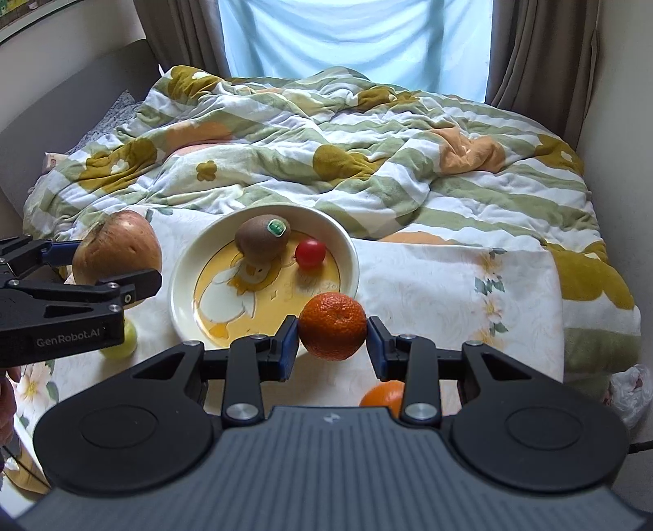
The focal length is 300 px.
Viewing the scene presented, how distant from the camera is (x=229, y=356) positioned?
0.275 ft

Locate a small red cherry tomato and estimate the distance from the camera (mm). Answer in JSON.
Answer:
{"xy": [310, 253], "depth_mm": 307}

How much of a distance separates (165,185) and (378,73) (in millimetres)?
1058

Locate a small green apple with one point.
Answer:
[127, 341]

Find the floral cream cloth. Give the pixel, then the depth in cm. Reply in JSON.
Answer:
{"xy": [429, 286], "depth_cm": 30.2}

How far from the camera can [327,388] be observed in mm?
244

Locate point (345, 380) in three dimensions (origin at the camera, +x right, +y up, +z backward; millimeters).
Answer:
(13, -113, -247)

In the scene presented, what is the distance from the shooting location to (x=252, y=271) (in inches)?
12.74

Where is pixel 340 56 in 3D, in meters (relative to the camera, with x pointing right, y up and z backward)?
(0.047, 0.914, -1.225)

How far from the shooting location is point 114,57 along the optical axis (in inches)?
38.86

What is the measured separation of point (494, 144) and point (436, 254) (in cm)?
57.5

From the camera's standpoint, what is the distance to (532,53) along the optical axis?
2.542 ft

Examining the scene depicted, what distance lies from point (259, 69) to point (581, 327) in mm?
1681

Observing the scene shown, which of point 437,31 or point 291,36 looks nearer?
point 437,31

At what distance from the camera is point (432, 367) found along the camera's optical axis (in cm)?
7.6

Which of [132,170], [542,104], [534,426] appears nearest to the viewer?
[534,426]

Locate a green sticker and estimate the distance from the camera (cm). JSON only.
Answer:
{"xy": [277, 227], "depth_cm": 31.3}

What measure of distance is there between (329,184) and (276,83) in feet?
2.537

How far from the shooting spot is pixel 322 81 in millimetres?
1056

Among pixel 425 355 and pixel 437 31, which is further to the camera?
pixel 437 31

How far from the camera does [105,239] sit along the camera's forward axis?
0.149 m

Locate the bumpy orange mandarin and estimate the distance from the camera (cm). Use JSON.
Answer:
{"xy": [333, 325], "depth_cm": 12.5}
